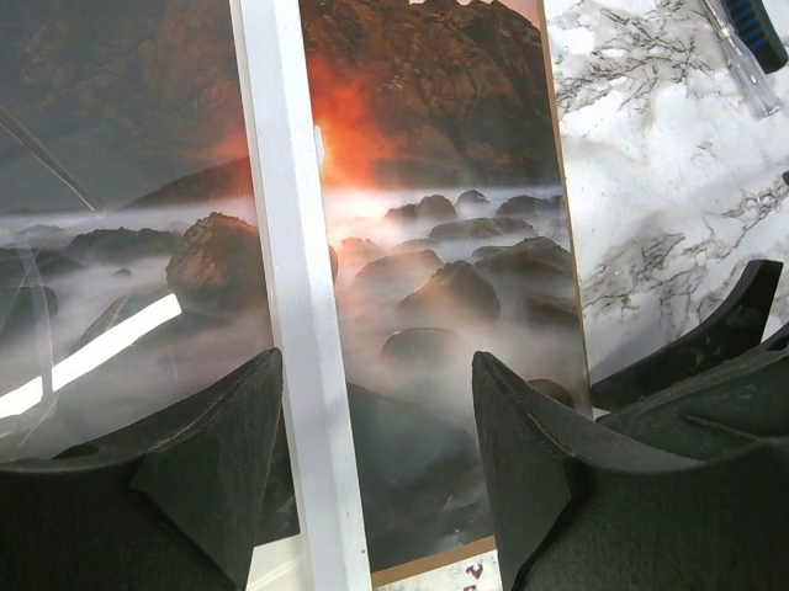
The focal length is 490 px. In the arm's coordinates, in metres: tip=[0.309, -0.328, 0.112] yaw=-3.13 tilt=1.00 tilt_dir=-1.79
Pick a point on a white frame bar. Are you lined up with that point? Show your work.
White frame bar: at (266, 25)
Going straight down, the gripper lands at: (334, 356)
Offset right in the picture ≈ -0.030 m
Offset up in the picture ≈ 0.157 m
Picture right, in the arm's axes = (cos(yaw), sin(yaw)) = (cos(-3.13), sin(-3.13)) = (-1.000, -0.012)
Picture up, in the arm's axes = (-sin(yaw), cos(yaw)) = (0.012, -1.000)
Move = offset right * picture right + offset up * picture up = -0.030 * (-1.000, -0.012) + 0.157 * (0.012, -1.000) = (0.032, -0.157) m
New position = tip + move = (0.309, -0.328) + (0.032, -0.157) = (0.341, -0.485) m
Length of the move = sqrt(0.032^2 + (-0.157)^2) = 0.160 m
Lined up (within 0.02 m)? 0.160 >= 0.02, so no
